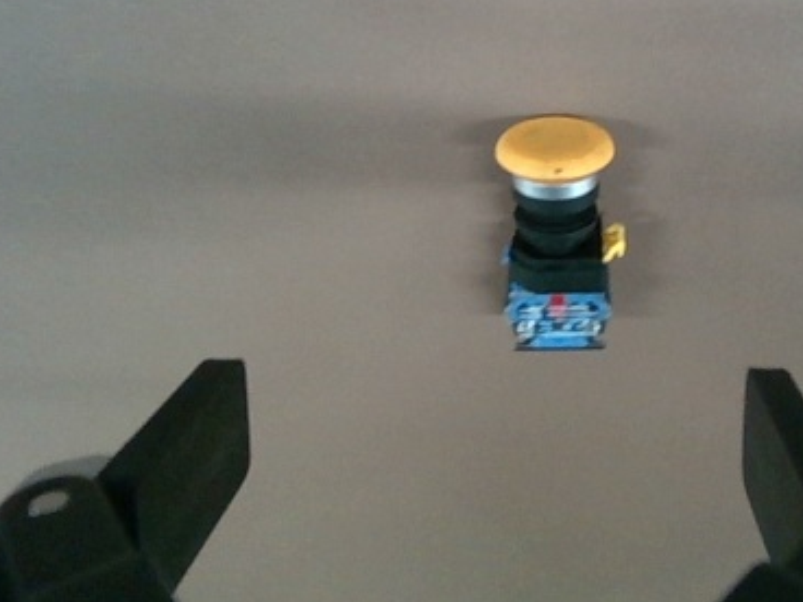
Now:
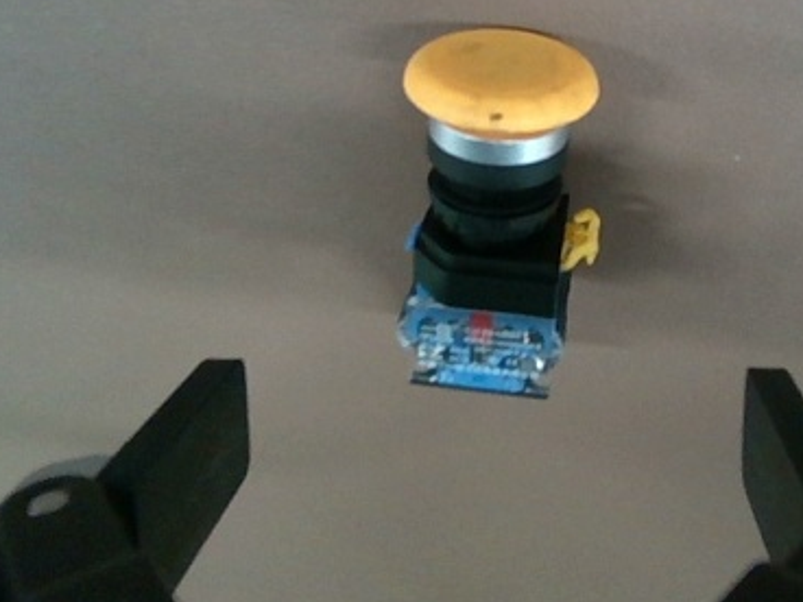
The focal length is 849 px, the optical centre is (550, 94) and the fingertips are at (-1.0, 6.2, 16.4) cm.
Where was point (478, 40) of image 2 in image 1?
[537, 125]
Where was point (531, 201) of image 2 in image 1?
[580, 220]
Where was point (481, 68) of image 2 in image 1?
[542, 143]
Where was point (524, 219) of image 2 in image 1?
[577, 232]
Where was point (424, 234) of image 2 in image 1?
[515, 249]
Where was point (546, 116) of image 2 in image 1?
[587, 167]
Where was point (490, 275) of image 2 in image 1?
[559, 270]
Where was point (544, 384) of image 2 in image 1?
[601, 339]
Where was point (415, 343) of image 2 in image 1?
[516, 322]
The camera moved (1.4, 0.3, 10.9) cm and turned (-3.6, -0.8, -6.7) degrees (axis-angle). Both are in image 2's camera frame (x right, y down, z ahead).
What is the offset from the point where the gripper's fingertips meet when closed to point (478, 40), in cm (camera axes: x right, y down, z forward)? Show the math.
Match in image 1: (537, 125)
Lens distortion: small
Corrected for the turn = (537, 125) rotated by (3.6, 0.8, 6.7) degrees = (548, 71)
Disparity in x = 548 - 478 = 70 px
Pixels from centre = 548 - 550 = -2 px
Depth = (focal length * move right - pixels from centre * move ahead) / disparity = (849 * 1.4 - (-2) * 10.9) / 70 = (1188.6 - (-21.8)) / 70 = 1210.4 / 70 = 17.3 cm
Right of the camera = (x - centre x) * depth / focal length = (478 - 550) * 17.3 / 849 = -1.5 cm
Down from the camera = (y - centre y) * depth / focal length = (40 - 94) * 17.3 / 849 = -1.1 cm
From the fingertips = (right, down, depth) - fingertips = (-1.5, -1.1, 17.3) - (-1.0, 6.2, 16.4) = (-0.5, -7.3, 0.9) cm
Between the fingers? no
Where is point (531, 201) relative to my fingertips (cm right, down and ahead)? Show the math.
Match in image 1: (580, 220)
Lens distortion: small
Corrected for the turn = (580, 220) rotated by (3.6, 0.8, 6.7) degrees = (580, 169)
Disparity in x = 580 - 531 = 49 px
Pixels from centre = 580 - 550 = 30 px
Depth = (focal length * move right - pixels from centre * move ahead) / disparity = (849 * 1.4 - 30 * 10.9) / 49 = (1188.6 - 327) / 49 = 861.6 / 49 = 17.6 cm
Right of the camera = (x - centre x) * depth / focal length = (531 - 550) * 17.6 / 849 = -0.4 cm
Down from the camera = (y - centre y) * depth / focal length = (201 - 94) * 17.6 / 849 = 2.2 cm
From the fingertips = (right, down, depth) - fingertips = (-0.4, 2.2, 17.6) - (-1.0, 6.2, 16.4) = (0.6, -4.0, 1.2) cm
Between the fingers? no
